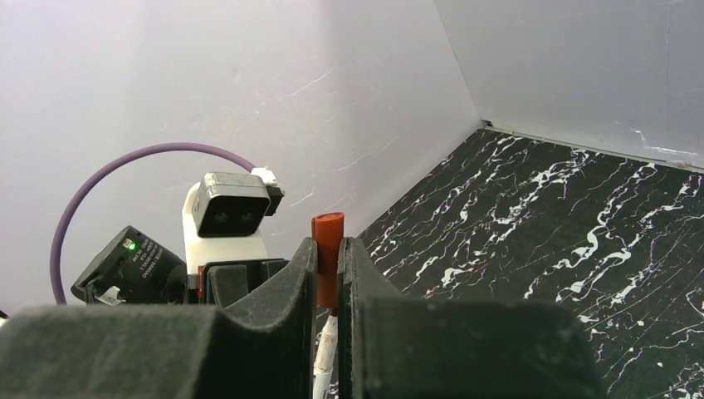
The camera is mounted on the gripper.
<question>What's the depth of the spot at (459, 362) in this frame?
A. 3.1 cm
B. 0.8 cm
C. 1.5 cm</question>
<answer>A</answer>
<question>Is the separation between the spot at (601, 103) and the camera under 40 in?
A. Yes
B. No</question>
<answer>A</answer>
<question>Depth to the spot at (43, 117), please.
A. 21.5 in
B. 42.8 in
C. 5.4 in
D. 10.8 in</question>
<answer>A</answer>
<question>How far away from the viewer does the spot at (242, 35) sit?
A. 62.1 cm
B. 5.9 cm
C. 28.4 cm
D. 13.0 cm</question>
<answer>A</answer>
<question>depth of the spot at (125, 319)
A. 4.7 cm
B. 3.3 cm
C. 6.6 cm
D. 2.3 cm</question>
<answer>B</answer>
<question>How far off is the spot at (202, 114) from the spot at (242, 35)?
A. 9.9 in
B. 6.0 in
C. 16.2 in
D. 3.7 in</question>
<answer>B</answer>
